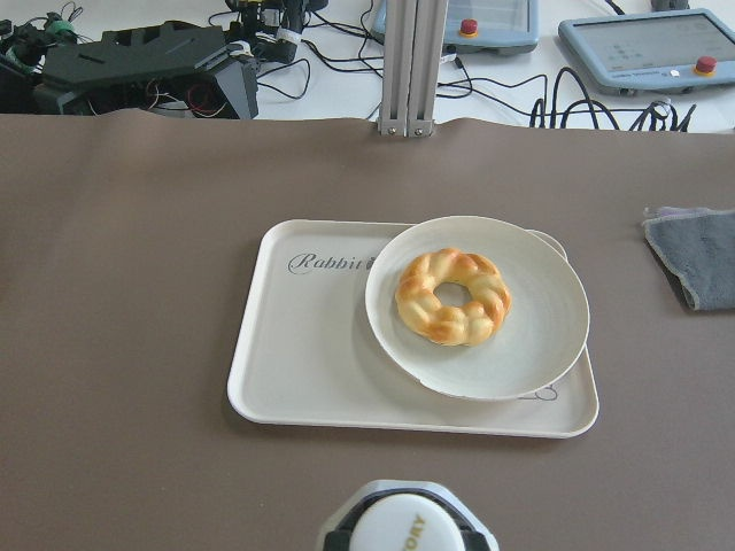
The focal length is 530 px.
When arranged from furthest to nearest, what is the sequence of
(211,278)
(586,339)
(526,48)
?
1. (526,48)
2. (211,278)
3. (586,339)

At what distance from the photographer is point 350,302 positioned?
0.51 metres

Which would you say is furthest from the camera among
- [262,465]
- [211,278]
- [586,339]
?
[211,278]

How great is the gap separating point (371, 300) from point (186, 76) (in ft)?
1.45

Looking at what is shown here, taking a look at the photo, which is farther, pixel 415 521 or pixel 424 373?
pixel 424 373

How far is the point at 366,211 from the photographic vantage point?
0.58 m

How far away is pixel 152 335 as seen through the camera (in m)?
0.49

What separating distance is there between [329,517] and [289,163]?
39.6 centimetres

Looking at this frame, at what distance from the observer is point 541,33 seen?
101.3cm

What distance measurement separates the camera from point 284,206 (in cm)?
58.8

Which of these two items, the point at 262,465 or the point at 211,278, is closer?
the point at 262,465

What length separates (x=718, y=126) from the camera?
843 mm

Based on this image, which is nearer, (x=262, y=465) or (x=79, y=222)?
(x=262, y=465)

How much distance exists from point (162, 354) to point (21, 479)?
138mm

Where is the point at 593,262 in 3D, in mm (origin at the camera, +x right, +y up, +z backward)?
(229, 17, -543)

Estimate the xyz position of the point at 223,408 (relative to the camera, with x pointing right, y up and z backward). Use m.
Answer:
(-0.120, -0.108, -0.445)

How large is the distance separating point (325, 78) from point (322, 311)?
56.8 centimetres

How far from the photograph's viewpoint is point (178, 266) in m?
0.53

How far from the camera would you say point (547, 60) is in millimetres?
960

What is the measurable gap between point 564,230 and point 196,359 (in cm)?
39.3

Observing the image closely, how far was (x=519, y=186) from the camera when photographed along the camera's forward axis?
609mm

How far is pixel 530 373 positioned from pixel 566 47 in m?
0.76

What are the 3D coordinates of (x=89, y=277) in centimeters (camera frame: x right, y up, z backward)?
(-27.5, 0.1, -52.6)
